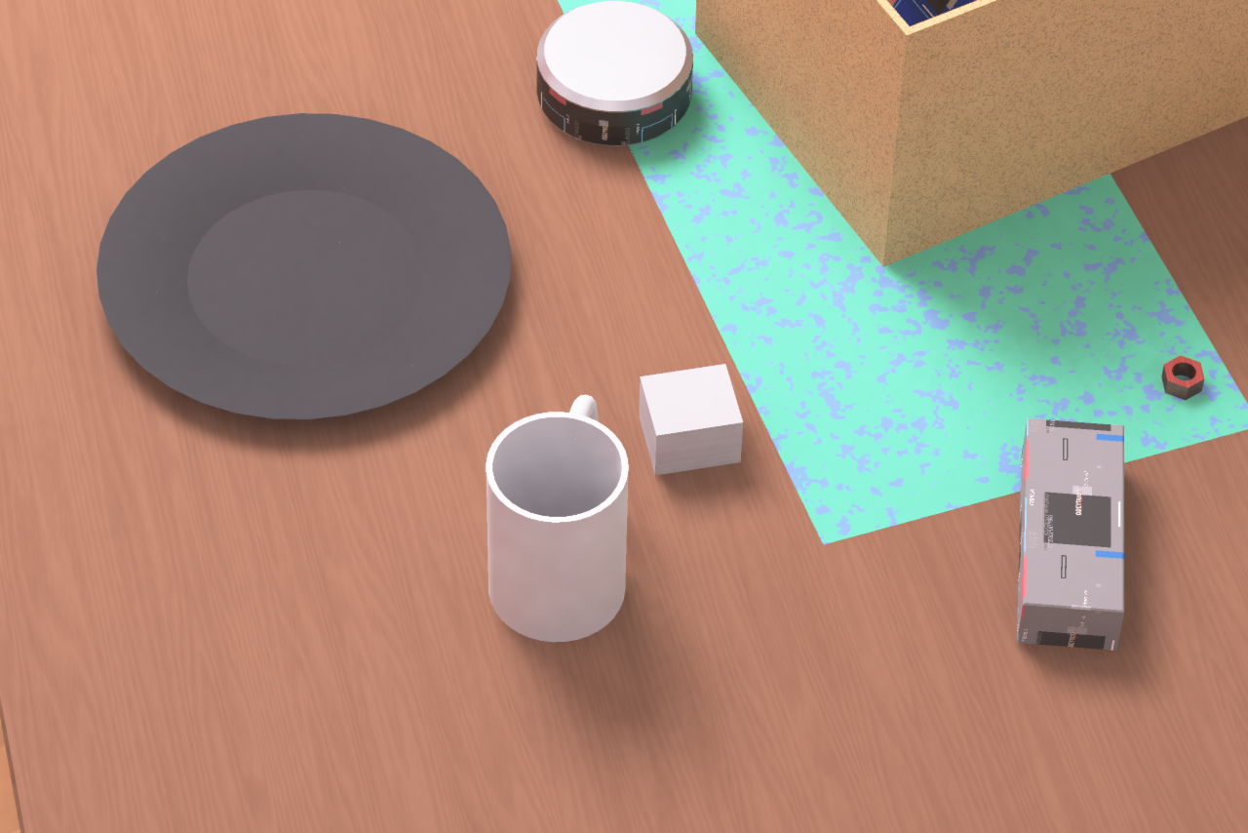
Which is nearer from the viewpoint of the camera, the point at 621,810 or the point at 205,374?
the point at 621,810

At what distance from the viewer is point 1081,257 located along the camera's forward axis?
200.0cm

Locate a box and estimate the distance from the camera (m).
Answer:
(1072, 535), 1.839 m

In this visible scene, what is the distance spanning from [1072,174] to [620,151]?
0.244m

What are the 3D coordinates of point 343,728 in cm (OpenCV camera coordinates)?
(-13.4, 14.8, 179.8)

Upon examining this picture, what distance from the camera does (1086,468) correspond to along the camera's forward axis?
1.866 meters

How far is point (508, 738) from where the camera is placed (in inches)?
70.67

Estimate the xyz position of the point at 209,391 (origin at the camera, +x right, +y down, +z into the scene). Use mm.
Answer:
(-210, -13, 1913)

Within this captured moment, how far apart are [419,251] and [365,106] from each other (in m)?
0.116

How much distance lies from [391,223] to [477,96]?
0.109 m

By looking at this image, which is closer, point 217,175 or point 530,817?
point 530,817

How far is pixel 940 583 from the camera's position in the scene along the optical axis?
6.099 ft

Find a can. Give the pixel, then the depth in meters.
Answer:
(614, 73), 2.034 meters

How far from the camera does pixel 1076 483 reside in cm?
186.0

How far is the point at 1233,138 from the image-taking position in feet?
6.756

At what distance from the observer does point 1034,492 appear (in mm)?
1856

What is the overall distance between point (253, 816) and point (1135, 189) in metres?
0.608

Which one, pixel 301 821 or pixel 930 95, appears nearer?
pixel 301 821

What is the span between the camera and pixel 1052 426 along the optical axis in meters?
1.883
